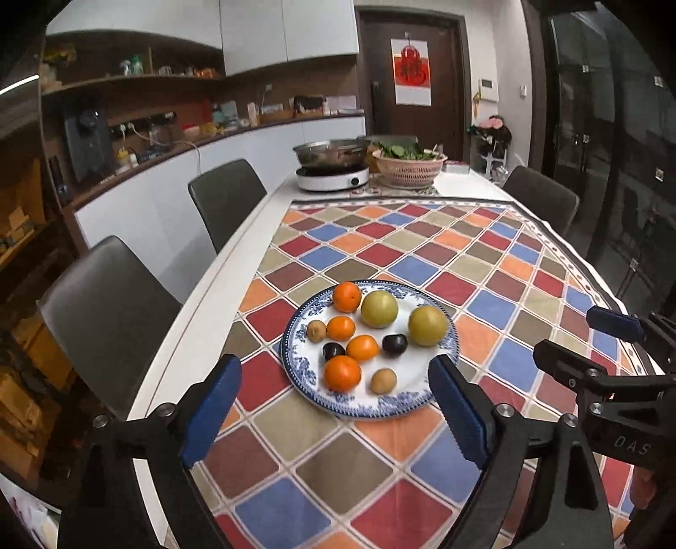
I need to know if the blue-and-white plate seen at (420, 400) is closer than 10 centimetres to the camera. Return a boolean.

false

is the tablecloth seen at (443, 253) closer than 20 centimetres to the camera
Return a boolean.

false

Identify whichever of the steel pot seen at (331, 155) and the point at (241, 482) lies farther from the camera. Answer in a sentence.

Between the steel pot seen at (331, 155) and the point at (241, 482), the greater distance from the camera belongs to the steel pot seen at (331, 155).

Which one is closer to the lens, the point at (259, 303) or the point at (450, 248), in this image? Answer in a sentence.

From the camera's viewpoint, the closer of the point at (259, 303) and the point at (450, 248) is the point at (259, 303).

